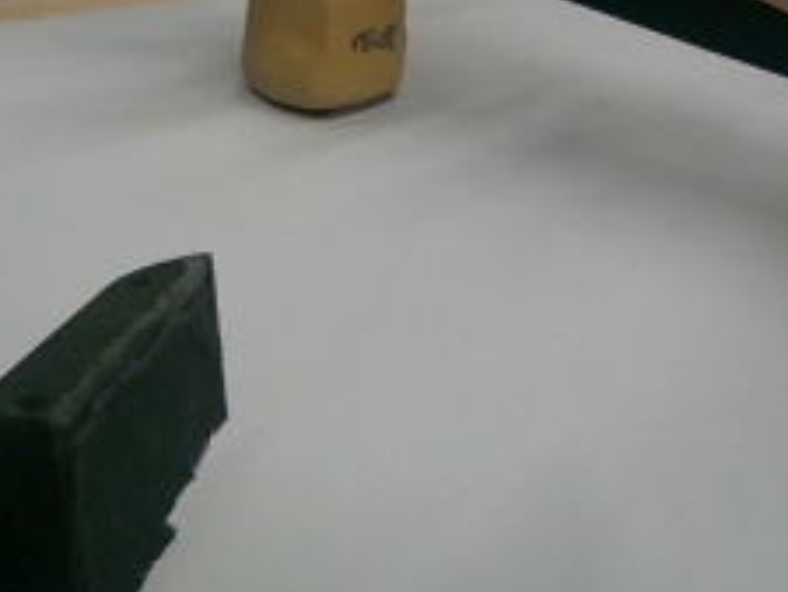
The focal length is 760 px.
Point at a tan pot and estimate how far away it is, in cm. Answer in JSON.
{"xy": [323, 22], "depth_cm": 34.6}
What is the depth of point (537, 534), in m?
0.194
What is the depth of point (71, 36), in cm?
39.6
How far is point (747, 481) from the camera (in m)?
0.224
